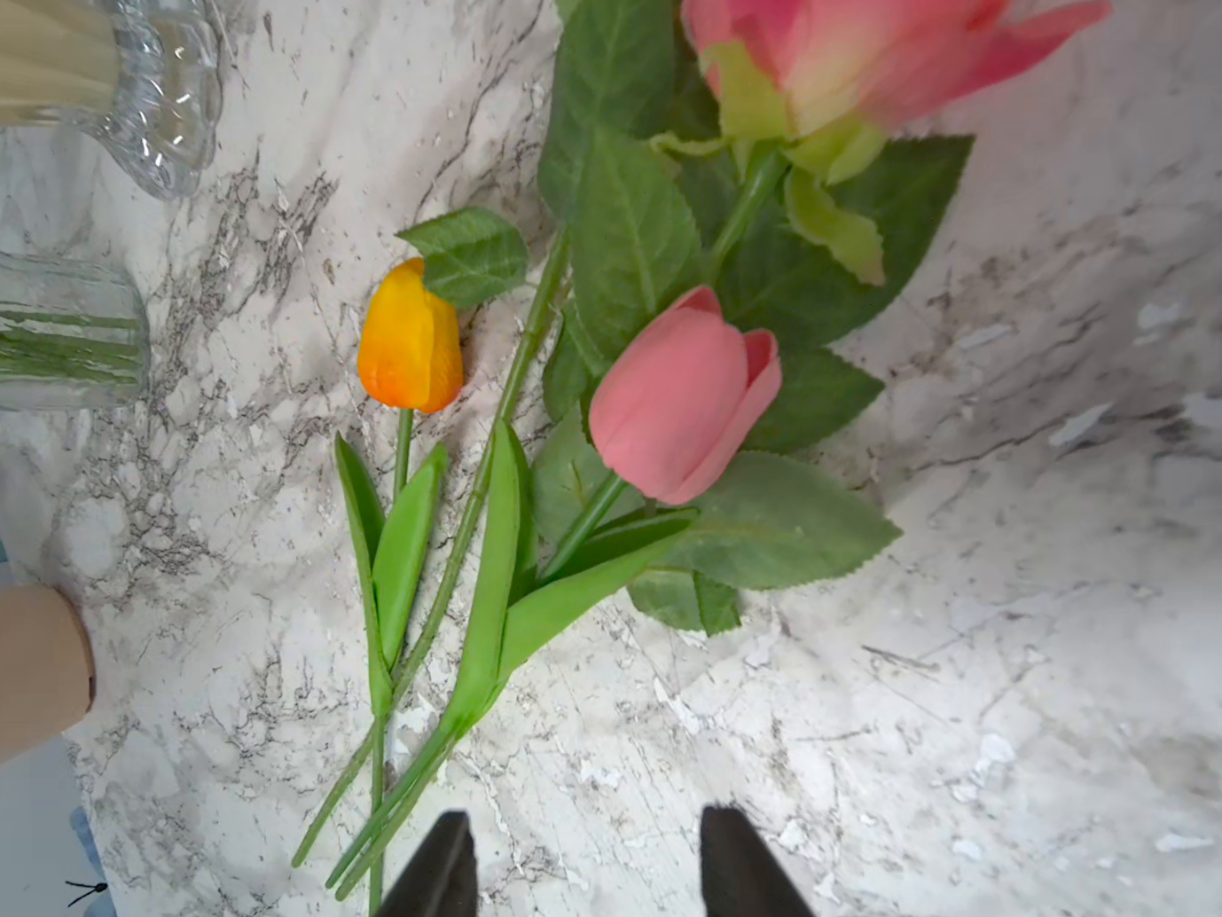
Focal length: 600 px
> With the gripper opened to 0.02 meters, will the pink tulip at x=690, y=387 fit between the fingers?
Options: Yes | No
No
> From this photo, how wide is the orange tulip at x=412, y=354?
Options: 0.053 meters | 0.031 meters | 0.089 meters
0.031 meters
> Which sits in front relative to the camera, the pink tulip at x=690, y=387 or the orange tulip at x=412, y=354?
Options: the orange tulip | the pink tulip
the pink tulip
